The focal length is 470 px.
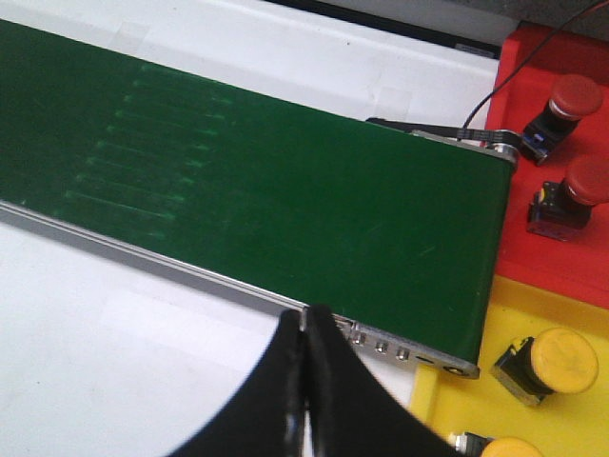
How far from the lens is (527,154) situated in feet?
1.36

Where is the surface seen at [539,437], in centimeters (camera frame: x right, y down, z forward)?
(16.6, 15.3, 32.9)

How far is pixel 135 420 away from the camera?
33.7 centimetres

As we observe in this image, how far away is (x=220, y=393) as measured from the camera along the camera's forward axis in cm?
34.4

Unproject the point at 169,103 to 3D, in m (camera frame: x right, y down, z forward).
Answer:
(-0.102, -0.089, 0.365)

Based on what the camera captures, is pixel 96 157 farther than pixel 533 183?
No

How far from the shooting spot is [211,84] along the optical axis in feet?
1.22

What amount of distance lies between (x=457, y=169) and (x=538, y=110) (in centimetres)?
16.5

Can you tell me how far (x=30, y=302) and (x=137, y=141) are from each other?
15.5 cm

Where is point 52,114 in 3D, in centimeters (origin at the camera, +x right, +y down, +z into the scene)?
(-19.1, -7.9, 36.4)

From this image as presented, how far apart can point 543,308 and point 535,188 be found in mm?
109

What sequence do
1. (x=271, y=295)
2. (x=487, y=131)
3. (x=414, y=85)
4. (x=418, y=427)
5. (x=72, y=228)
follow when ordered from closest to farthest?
1. (x=418, y=427)
2. (x=271, y=295)
3. (x=72, y=228)
4. (x=487, y=131)
5. (x=414, y=85)

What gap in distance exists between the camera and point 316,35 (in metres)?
0.49

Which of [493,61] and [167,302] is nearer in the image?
[167,302]

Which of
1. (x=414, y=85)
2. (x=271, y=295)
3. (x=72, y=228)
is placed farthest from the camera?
(x=414, y=85)

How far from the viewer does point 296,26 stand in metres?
0.49

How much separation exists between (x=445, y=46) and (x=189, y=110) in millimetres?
277

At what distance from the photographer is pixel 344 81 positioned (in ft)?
1.51

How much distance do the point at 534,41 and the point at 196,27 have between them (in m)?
0.33

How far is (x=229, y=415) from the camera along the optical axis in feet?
0.23

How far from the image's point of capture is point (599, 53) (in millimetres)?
429

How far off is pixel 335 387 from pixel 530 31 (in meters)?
0.46

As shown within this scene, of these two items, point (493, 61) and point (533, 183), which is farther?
point (493, 61)
